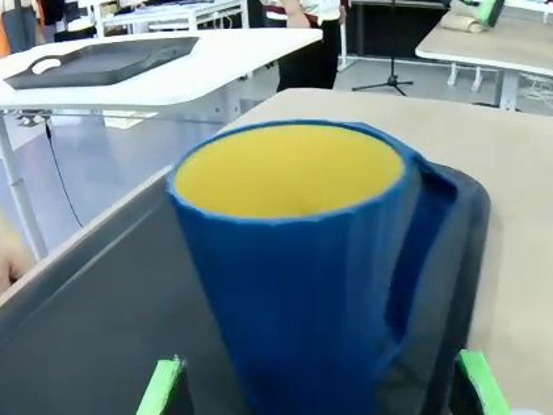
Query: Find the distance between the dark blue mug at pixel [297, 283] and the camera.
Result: Roughly 136 millimetres.
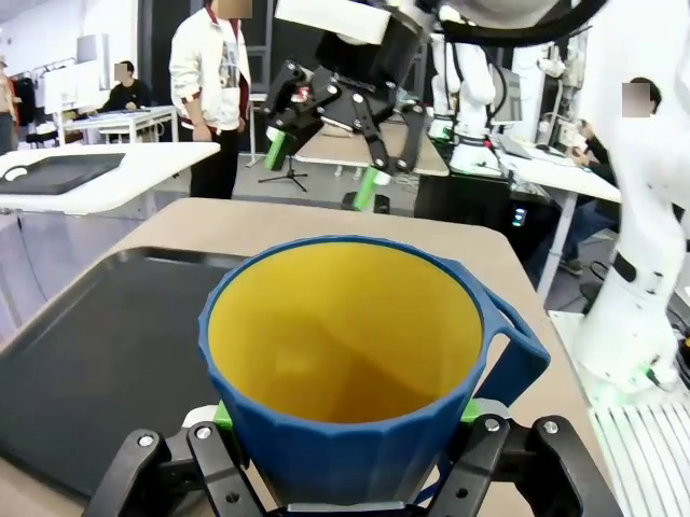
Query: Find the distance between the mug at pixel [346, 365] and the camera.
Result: Roughly 145 millimetres.
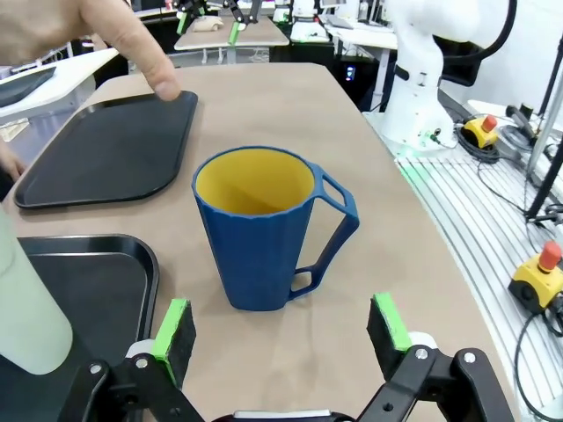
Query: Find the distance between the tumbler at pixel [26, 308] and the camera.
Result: Roughly 158 millimetres.
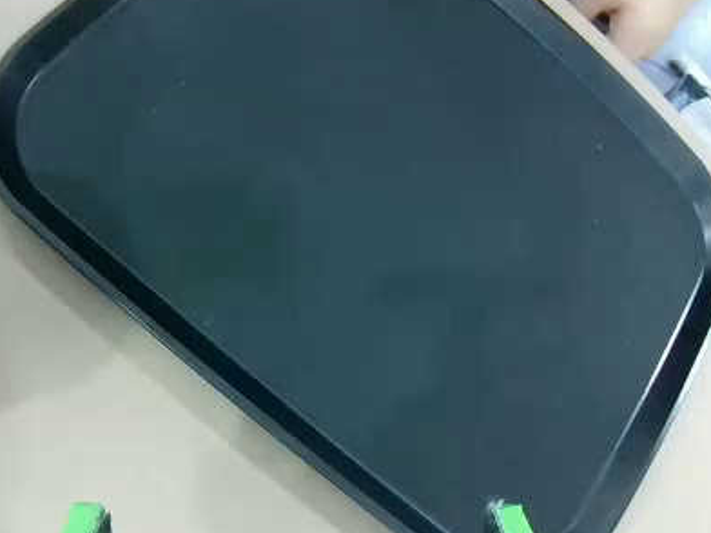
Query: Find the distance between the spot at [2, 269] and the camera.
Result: Roughly 239 millimetres.
